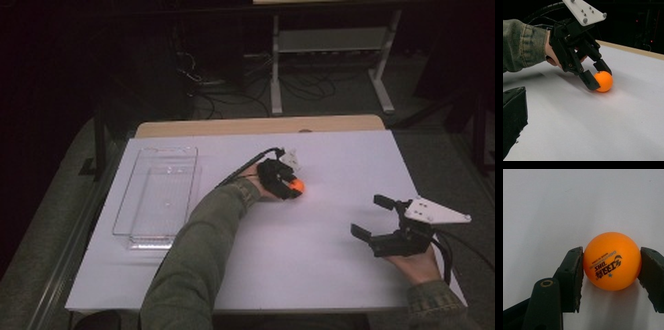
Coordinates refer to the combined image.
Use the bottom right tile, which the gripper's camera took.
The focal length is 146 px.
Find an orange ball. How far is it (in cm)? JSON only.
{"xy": [612, 260], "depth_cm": 7.6}
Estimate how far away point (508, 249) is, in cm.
14.0
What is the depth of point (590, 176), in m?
0.165
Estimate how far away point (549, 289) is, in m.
0.063
